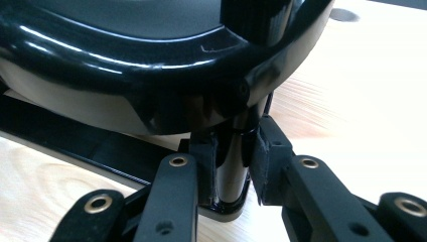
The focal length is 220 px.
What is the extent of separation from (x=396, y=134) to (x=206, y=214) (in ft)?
0.538

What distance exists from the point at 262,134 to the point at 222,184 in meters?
0.029

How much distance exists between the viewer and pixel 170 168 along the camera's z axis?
70 mm

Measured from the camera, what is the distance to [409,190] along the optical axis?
140mm

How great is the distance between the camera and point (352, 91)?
20.5 centimetres

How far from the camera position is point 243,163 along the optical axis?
92 millimetres

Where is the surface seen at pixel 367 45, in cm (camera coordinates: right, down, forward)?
(18.8, -9.2, 26.2)

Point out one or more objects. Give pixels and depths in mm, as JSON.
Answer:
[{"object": "matching black post", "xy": [231, 167], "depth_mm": 92}]

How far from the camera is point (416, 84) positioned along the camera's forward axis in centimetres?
21.3

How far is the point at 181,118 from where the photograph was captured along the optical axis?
2.26 inches

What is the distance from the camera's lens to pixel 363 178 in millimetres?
145

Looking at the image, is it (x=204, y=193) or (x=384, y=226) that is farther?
(x=204, y=193)

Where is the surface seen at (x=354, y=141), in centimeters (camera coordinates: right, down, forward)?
(10.8, 1.5, 16.5)

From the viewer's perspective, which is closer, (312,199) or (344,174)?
(312,199)

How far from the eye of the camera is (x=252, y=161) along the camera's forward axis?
0.303 ft

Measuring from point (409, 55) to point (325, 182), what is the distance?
28.3cm

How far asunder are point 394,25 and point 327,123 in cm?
24.1

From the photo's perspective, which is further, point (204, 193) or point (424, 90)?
point (424, 90)
